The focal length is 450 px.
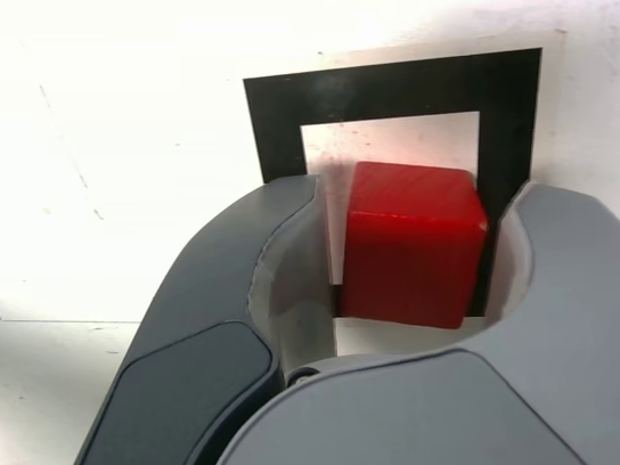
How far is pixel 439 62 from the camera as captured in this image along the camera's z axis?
0.462 ft

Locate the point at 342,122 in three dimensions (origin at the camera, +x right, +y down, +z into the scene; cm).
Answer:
(1.2, -3.9, 15.7)

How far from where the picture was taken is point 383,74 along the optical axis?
0.146 metres

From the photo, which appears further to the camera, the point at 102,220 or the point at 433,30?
the point at 102,220

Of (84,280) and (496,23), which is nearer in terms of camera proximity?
(496,23)

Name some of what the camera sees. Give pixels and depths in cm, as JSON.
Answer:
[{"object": "red cube", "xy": [414, 244], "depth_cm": 12.8}]

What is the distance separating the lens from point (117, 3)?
149mm

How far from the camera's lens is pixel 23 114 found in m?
0.176

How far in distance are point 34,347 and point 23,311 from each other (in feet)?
0.084

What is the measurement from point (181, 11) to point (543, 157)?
0.132m

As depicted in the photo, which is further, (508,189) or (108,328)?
(108,328)

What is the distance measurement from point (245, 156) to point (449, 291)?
0.089 m

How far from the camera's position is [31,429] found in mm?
290

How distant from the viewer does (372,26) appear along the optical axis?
0.139 meters

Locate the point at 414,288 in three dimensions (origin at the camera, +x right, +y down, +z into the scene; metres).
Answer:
(0.032, 0.017, 0.137)

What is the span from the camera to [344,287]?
0.142 metres

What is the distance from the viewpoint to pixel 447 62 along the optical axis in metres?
0.141

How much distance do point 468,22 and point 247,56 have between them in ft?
0.237
